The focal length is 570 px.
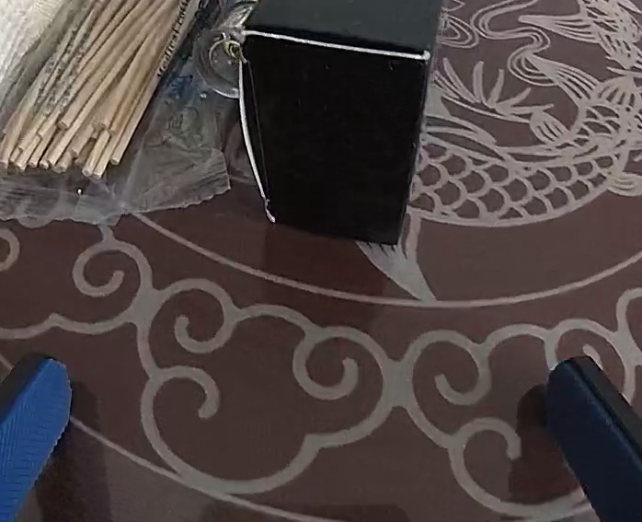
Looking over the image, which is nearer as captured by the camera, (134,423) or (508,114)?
(134,423)

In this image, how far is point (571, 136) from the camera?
0.152 m

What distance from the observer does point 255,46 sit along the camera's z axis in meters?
0.090

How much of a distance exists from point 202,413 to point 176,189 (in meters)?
0.058

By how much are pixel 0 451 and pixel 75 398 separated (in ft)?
0.107

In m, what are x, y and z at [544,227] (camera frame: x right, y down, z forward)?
(0.057, -0.007, 0.136)

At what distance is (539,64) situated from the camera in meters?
0.167

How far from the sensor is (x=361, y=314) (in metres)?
0.124

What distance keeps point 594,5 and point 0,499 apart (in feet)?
0.793

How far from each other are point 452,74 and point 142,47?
0.092 m

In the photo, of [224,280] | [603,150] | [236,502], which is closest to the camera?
[236,502]

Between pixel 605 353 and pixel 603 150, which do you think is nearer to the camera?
pixel 605 353

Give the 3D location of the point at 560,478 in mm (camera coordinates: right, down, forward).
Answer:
(50, 47, 105)

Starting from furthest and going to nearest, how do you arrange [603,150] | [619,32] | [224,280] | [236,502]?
[619,32] → [603,150] → [224,280] → [236,502]

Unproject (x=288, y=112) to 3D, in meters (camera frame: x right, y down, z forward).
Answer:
(-0.006, -0.027, 0.102)

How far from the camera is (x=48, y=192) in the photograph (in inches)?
5.43

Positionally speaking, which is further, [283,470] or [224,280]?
[224,280]

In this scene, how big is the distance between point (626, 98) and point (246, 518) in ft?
0.541

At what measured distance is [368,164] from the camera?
10.9 cm

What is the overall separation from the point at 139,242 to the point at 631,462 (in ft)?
0.377

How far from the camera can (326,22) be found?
8.8 cm

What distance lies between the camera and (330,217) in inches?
5.00

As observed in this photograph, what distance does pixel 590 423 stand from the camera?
92 mm
